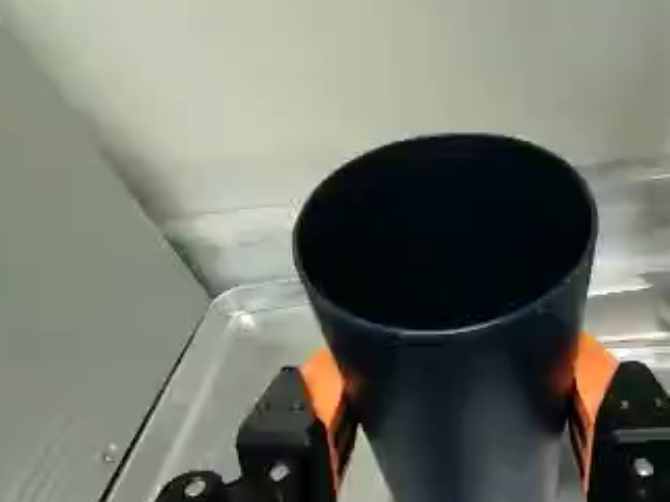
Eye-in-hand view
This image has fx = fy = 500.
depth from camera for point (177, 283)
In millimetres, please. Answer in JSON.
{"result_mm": 528}
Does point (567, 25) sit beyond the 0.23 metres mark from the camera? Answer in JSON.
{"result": true}
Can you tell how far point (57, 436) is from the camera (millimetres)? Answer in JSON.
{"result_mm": 403}
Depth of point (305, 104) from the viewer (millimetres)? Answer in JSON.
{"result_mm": 462}
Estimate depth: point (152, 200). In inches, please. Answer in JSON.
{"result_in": 23.0}
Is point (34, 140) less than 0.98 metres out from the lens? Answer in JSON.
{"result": true}
